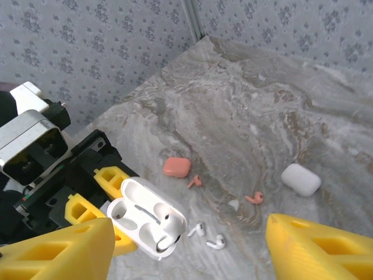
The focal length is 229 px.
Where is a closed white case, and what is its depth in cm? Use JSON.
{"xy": [301, 179], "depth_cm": 38.6}
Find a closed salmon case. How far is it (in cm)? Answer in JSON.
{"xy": [176, 166], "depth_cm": 48.7}
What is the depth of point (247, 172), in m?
0.45
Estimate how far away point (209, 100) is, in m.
0.61
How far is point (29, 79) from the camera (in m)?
0.63
